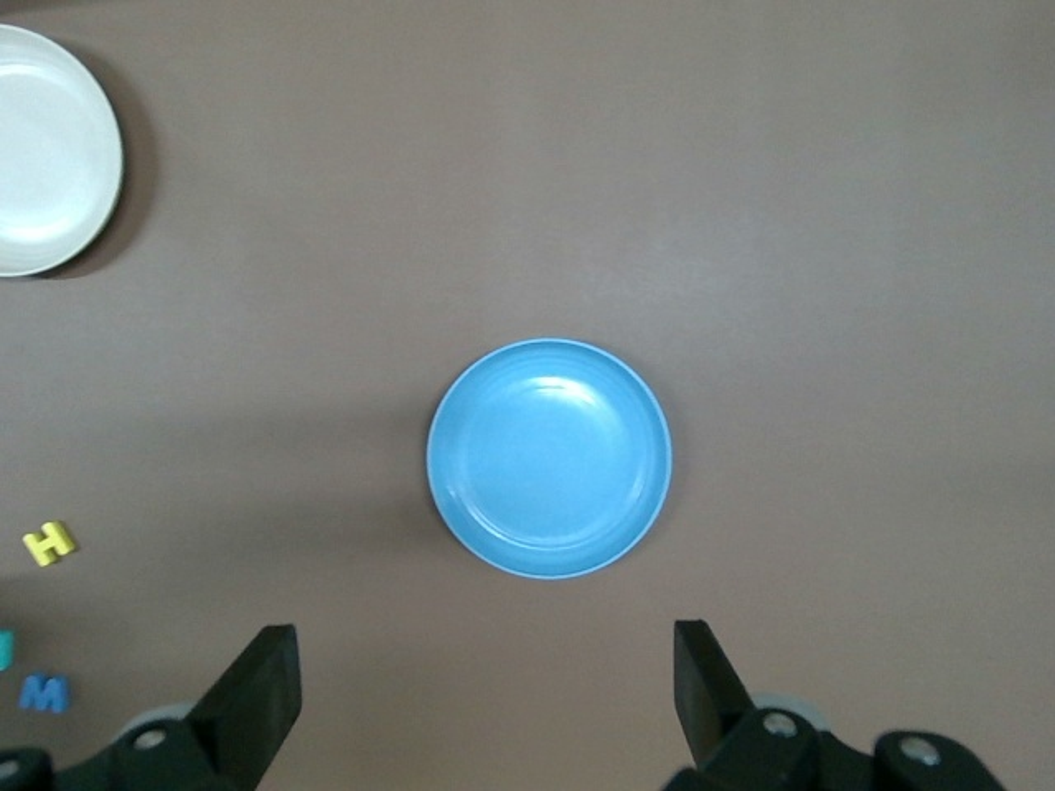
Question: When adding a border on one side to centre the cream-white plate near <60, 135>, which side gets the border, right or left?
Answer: Left.

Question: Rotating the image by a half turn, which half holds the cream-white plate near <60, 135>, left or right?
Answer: Right.

